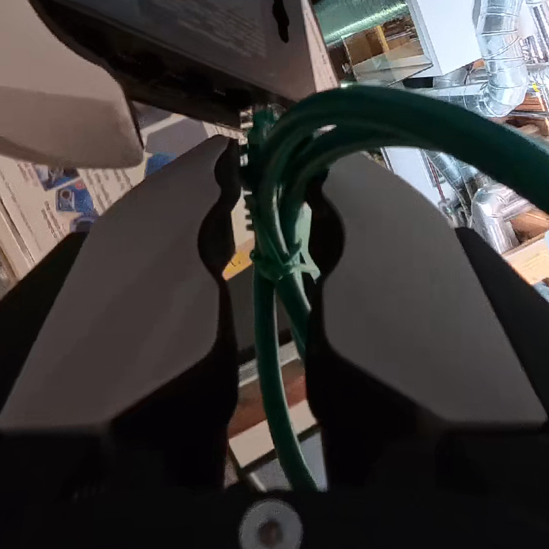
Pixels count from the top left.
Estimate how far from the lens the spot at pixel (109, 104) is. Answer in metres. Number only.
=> 0.091
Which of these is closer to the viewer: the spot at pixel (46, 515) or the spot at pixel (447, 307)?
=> spot at pixel (46, 515)
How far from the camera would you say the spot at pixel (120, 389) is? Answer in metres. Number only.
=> 0.072
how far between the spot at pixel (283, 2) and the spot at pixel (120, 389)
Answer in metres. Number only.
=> 0.108
